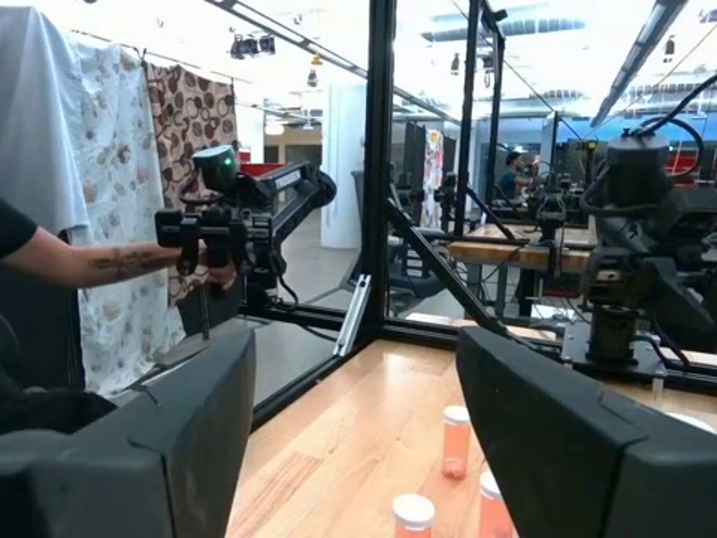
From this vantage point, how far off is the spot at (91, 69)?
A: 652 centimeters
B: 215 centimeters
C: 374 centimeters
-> B
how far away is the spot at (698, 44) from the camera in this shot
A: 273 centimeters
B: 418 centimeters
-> B
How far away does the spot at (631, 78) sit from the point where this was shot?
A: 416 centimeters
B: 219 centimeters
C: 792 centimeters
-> A
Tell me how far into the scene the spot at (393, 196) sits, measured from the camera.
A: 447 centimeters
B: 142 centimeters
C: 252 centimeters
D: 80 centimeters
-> D
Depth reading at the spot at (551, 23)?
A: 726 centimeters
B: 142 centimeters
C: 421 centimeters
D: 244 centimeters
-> C
